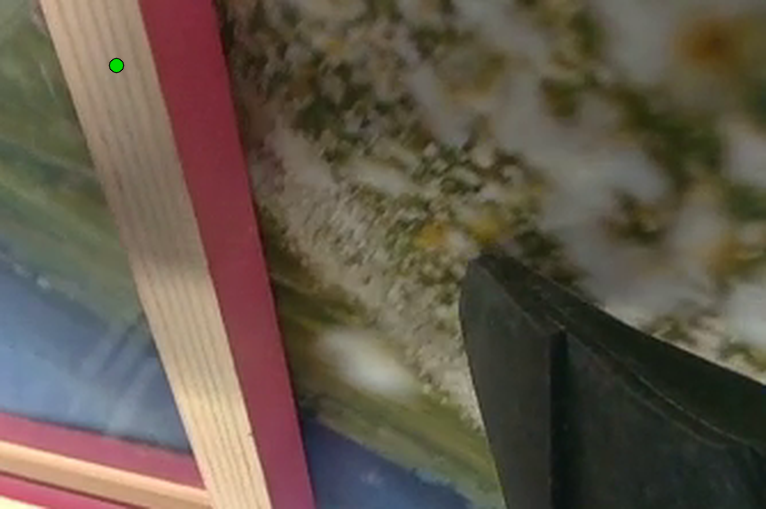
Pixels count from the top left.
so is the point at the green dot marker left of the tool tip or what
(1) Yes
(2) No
1
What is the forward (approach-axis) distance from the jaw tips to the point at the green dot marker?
0.3 inches
